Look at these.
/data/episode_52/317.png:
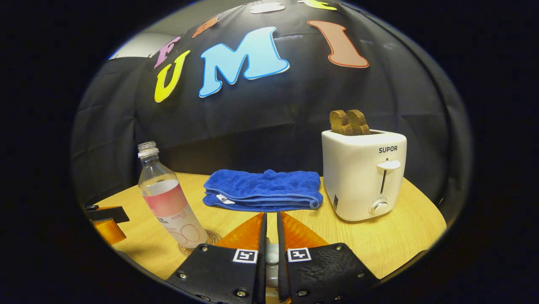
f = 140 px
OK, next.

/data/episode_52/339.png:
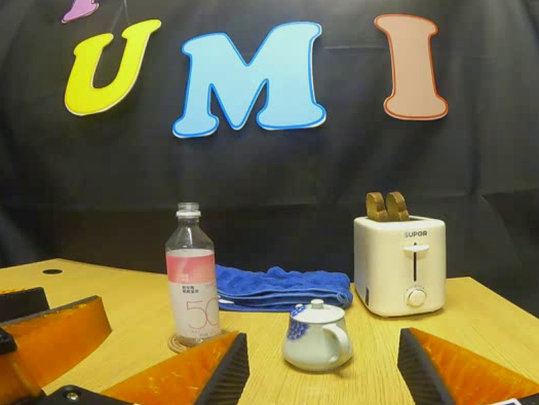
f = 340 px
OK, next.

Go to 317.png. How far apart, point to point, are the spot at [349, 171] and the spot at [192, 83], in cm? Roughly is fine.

Approximately 63 cm

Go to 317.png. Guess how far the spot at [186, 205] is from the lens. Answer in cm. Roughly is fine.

Approximately 15 cm

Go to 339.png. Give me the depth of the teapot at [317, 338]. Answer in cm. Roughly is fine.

Approximately 31 cm

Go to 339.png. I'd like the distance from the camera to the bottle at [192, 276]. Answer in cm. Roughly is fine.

Approximately 36 cm

